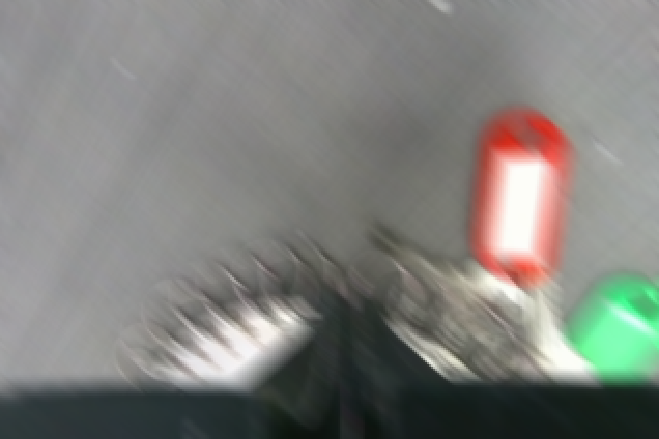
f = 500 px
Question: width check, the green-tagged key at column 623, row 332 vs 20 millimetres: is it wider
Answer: Yep

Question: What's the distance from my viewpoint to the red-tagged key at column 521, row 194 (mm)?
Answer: 140 millimetres

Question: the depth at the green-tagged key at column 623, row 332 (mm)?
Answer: 151 millimetres

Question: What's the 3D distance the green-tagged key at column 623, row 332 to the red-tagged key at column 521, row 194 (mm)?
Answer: 55 millimetres

